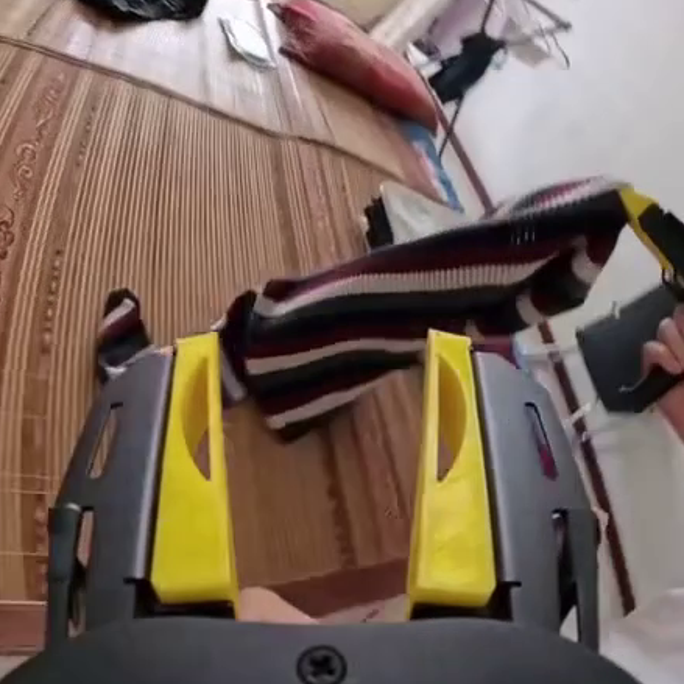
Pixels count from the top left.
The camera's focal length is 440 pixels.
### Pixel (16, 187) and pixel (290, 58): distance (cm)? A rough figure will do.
133 centimetres

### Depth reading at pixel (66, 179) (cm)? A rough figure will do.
77 centimetres

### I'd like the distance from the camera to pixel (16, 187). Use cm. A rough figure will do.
68 centimetres

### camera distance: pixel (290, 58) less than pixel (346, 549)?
no

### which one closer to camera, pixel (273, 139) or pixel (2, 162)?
pixel (2, 162)

